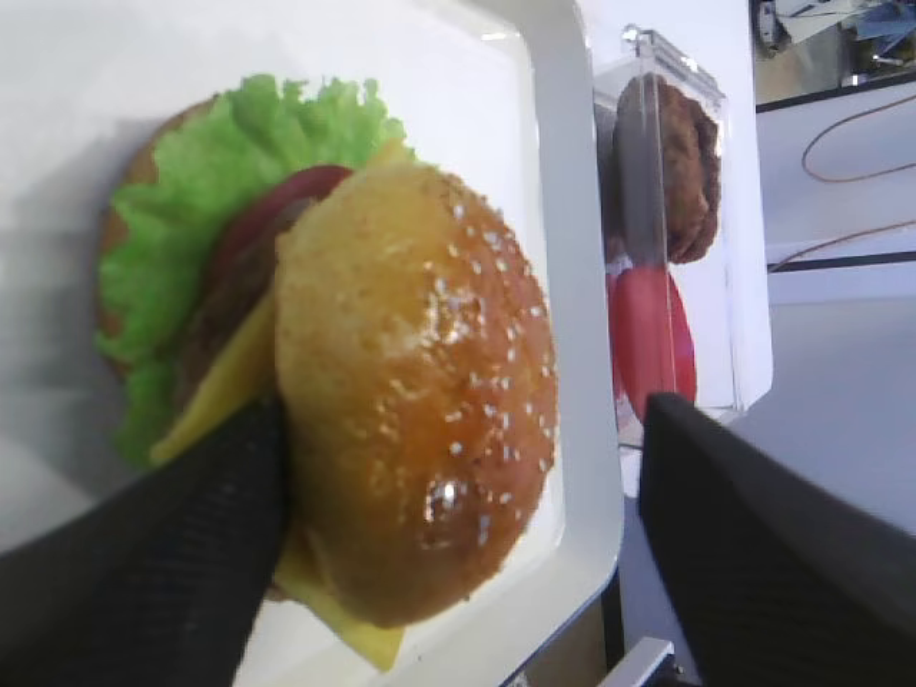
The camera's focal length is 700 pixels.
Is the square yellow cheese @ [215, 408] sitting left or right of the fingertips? Left.
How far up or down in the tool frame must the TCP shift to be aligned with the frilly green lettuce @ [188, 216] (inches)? Up 1.5 inches.
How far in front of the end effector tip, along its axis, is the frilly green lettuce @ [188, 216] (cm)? 3.2 centimetres.
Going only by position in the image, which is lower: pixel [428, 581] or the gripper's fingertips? Pixel [428, 581].
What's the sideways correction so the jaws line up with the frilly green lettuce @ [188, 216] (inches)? Left 2.1 inches.
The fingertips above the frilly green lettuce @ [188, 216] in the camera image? No.
